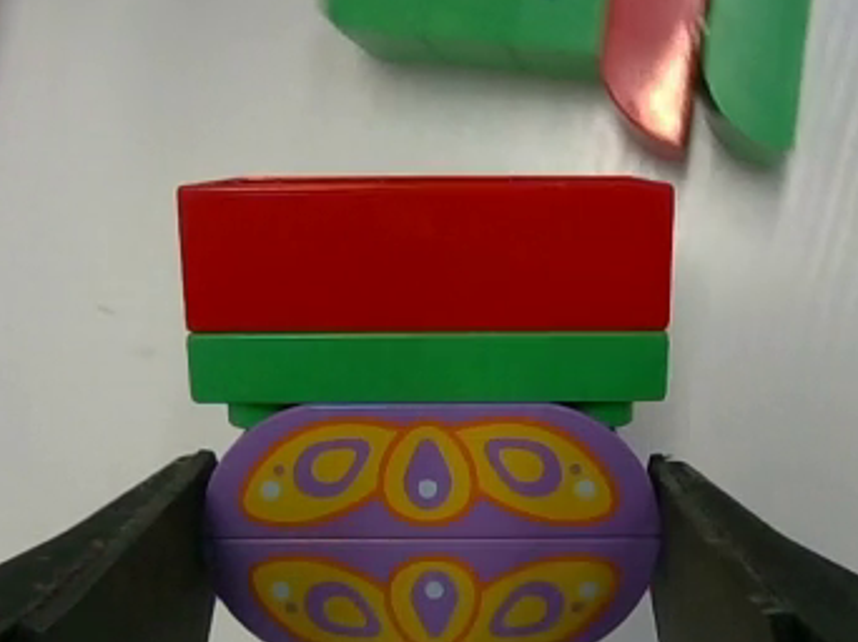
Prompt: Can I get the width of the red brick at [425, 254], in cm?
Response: Around 1.9 centimetres, I'd say.

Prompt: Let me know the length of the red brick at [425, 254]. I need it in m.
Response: That's around 0.062 metres.

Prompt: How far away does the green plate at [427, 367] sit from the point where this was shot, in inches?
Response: Depth: 5.0 inches.

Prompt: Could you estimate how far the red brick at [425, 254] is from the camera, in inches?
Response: I'd estimate 4.9 inches.

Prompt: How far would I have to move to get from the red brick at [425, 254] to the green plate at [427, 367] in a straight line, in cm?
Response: Estimated: 1.5 centimetres.

